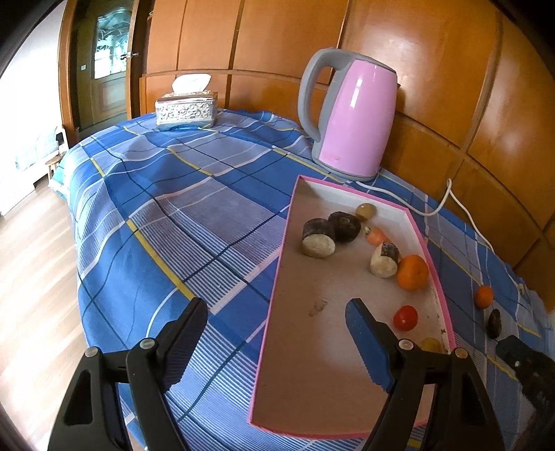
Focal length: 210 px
- more distant of the surface at (232, 202) / the surface at (240, 76): surface at (240, 76)
- the surface at (136, 178) z distance from camera (inches): 11.4
- the surface at (119, 220)/the surface at (208, 154) closer to camera: surface at (119, 220)
- the surface at (200, 305) depth (inches): 4.0
- sensor-to-surface at (217, 276) distance (inches): 7.6
